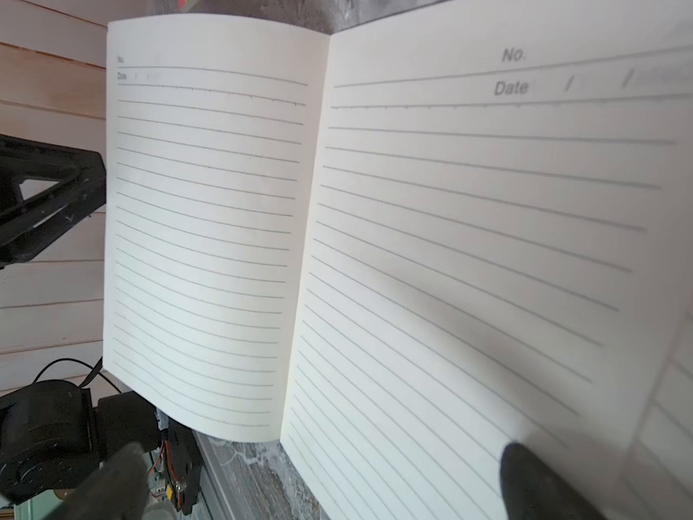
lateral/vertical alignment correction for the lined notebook right by 5.1 cm, up by 5.0 cm
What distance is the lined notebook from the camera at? 10.7 cm
